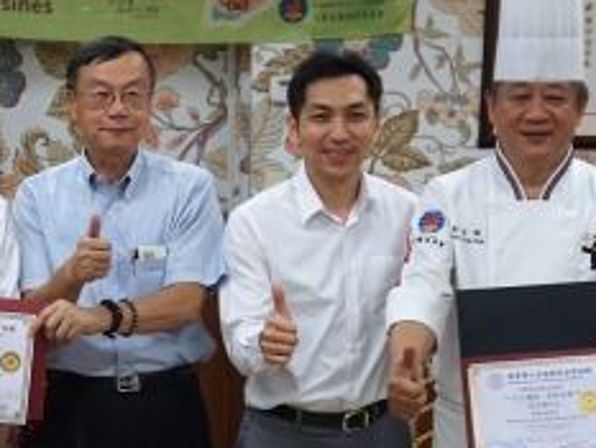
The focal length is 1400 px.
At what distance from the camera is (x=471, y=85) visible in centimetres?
491

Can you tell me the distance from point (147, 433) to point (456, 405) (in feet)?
1.94

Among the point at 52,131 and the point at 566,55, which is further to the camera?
the point at 52,131

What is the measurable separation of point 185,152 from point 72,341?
8.14 ft

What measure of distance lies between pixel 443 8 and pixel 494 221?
2418 millimetres

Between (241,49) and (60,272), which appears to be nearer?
(60,272)

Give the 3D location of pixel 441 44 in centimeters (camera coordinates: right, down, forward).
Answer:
(49, -62, 491)

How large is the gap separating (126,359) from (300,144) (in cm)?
53

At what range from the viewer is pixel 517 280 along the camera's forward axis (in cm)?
257

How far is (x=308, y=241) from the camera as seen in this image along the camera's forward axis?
2.69 meters

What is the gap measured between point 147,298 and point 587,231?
82 cm

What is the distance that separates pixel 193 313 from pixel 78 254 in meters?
0.26

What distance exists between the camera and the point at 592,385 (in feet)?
8.00

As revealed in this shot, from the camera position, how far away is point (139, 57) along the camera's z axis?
8.85 ft

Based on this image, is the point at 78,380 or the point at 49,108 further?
the point at 49,108

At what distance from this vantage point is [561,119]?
2.59 metres

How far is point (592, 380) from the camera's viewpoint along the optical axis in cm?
244

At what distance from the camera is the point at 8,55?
496 centimetres

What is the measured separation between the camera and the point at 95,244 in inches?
100

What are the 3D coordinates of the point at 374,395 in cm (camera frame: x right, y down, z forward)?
(15, 33, 266)

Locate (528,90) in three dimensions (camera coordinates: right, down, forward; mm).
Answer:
(419, -242, 2595)
